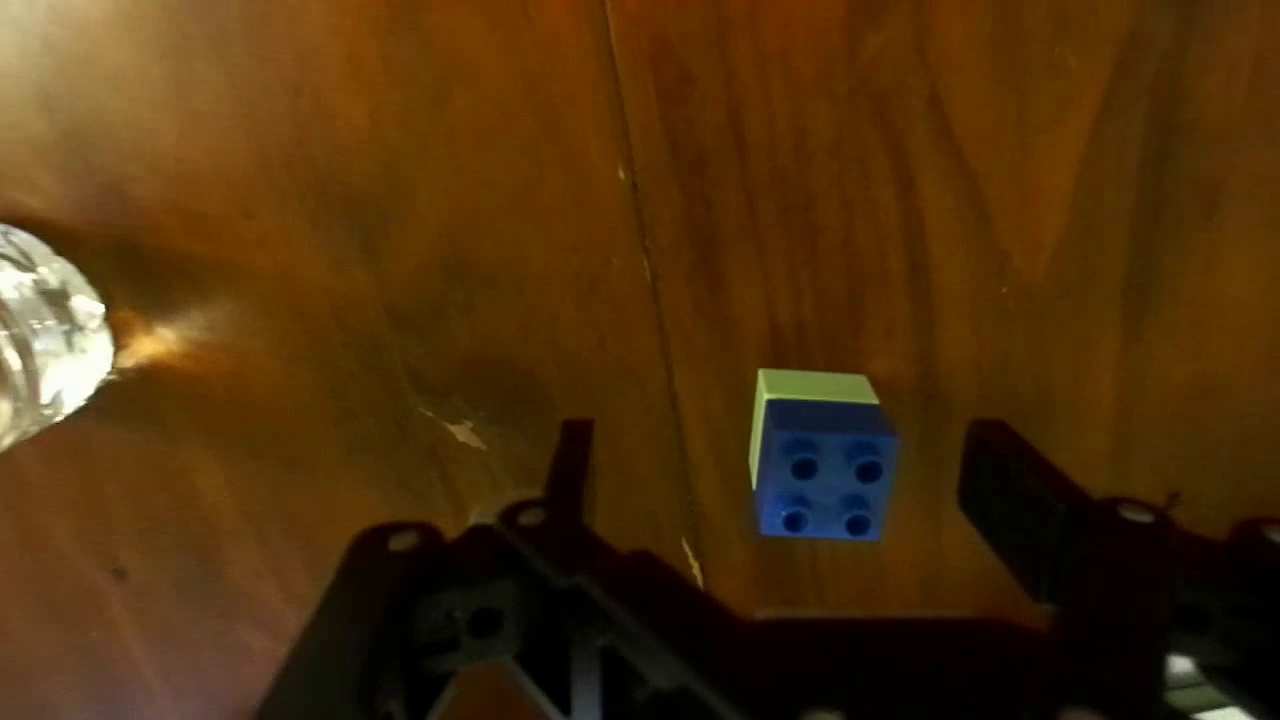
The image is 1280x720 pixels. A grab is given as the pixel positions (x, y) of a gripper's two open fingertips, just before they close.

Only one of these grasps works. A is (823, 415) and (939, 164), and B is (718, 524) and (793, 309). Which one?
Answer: B

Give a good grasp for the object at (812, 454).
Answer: [[714, 428], [903, 436]]

